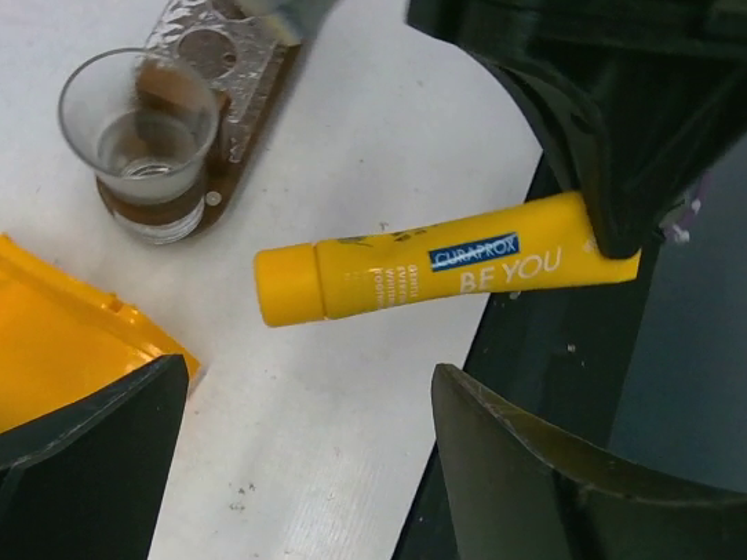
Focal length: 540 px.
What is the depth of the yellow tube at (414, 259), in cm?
19.3
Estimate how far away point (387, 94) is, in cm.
48.4
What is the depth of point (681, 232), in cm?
50.5
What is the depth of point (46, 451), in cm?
8.2
